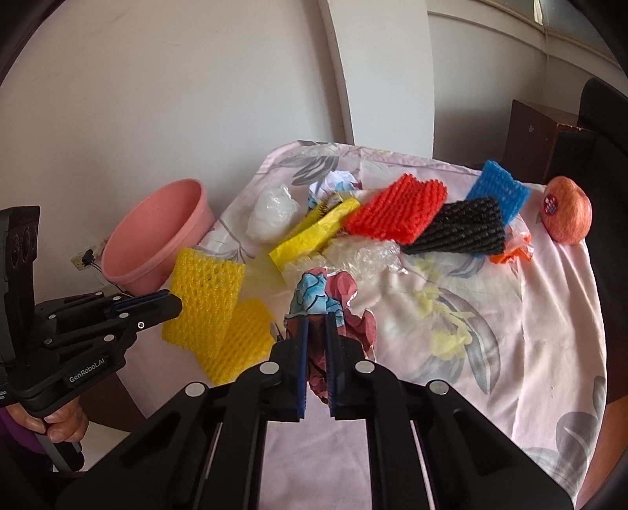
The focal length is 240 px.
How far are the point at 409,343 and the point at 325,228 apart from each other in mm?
120

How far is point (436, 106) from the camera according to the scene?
0.761 metres

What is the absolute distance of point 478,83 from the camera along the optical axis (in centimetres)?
66.7

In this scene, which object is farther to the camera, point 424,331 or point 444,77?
point 444,77

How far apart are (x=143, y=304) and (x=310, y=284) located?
0.118 m

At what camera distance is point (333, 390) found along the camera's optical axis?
0.239 ft

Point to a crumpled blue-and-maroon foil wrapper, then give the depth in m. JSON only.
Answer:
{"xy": [334, 298], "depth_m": 0.133}

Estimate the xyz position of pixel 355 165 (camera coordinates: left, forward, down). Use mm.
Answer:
(-58, 329, -136)

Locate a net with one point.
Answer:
(513, 191)

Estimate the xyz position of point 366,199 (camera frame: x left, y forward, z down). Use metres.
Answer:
(-0.049, 0.224, -0.057)

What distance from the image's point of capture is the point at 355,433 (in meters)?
0.135

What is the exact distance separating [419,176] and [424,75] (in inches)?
18.14

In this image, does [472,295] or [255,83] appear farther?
[255,83]

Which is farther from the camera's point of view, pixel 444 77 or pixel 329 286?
pixel 444 77

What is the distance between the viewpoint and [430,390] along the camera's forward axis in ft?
0.207

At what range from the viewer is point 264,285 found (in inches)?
9.30

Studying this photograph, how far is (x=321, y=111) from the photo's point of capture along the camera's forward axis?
63.7 cm

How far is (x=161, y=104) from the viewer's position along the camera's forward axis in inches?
19.47

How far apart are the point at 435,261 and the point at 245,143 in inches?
26.30
